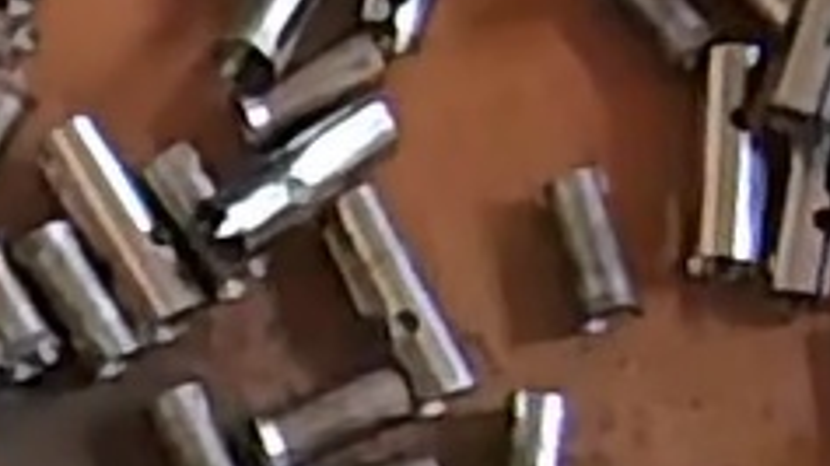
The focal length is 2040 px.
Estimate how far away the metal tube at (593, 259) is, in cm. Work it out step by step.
Edge pixels: (570, 170), (612, 326)
True size ≈ 2.6 cm
Size in the image = sqrt((612 - 570)^2 + (326 - 170)^2) = 162 px
Distance = focal length * true size / size in the image = 2040 * 2.6 / 162 = 32.7 cm
